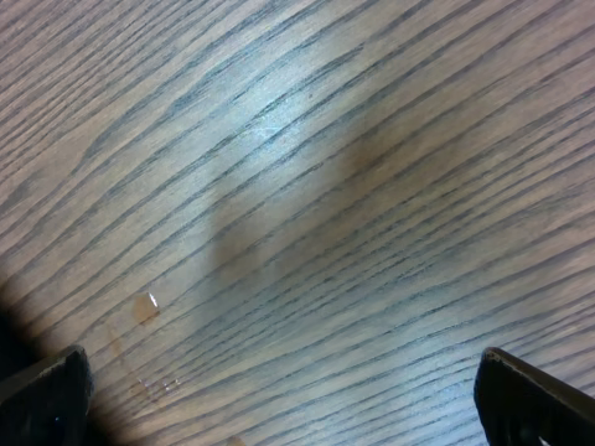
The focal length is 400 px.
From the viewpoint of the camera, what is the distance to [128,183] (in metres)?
0.17

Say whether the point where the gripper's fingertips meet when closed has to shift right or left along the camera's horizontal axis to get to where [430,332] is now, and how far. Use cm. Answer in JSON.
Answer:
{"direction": "right", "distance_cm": 6.0}

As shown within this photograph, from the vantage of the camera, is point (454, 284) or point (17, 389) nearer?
point (17, 389)

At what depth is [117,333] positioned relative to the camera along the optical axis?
0.18 metres

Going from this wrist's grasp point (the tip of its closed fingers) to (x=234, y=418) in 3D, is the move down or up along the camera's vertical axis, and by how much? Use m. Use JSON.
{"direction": "down", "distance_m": 0.058}

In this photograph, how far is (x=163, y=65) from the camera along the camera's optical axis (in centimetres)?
15.5

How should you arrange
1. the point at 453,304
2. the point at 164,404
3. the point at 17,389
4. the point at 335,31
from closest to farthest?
the point at 17,389
the point at 335,31
the point at 453,304
the point at 164,404

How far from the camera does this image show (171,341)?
18.2 centimetres

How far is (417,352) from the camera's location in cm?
17.5

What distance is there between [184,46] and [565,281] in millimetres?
178

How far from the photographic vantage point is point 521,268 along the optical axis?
0.16 metres

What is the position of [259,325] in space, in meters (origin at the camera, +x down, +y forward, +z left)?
(0.045, 0.177, 0.017)

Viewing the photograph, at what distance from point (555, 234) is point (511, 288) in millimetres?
27

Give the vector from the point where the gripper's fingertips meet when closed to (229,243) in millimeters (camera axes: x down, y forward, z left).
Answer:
(-26, 75, 25)

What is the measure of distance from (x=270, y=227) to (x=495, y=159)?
9.1 cm

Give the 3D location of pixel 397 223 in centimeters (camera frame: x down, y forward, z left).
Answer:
(0.0, 16.3, -4.0)

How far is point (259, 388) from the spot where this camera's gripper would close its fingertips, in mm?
100

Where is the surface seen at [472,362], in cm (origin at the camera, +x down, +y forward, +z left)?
(6.0, 17.4, -7.5)

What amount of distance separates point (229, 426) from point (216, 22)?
0.18 meters

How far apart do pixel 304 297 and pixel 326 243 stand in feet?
0.09

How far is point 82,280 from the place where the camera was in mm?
179

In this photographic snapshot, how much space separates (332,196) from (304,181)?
1.3cm

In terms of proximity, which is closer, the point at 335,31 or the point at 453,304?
the point at 335,31

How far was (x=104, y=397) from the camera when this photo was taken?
19.2 centimetres

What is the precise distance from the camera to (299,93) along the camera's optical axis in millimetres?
155

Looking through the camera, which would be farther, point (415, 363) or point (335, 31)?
point (415, 363)

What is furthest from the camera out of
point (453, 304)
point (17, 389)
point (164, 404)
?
point (164, 404)
